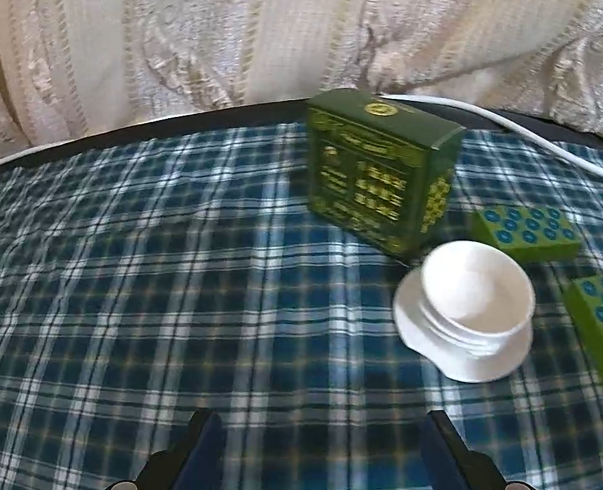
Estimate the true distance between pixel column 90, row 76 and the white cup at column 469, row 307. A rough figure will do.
0.34 meters or so.
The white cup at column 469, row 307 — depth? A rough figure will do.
The white cup at column 469, row 307 sits about 0.14 meters away.
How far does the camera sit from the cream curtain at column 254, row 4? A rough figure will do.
Its depth is about 0.25 meters.
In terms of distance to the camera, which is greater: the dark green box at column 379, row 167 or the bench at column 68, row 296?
It would be the bench.
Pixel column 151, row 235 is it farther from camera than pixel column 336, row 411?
Yes
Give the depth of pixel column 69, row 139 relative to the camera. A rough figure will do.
Close to 0.34 meters.
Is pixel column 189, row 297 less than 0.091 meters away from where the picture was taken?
No
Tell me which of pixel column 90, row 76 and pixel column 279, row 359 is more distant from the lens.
Farther: pixel column 90, row 76
